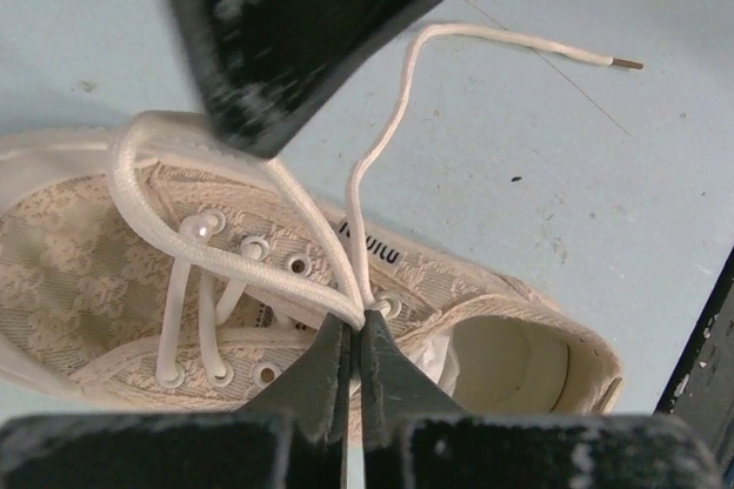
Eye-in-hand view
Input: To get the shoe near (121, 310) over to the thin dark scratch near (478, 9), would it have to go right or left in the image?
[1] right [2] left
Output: 1
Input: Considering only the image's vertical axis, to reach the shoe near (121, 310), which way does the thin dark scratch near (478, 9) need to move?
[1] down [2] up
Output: 1
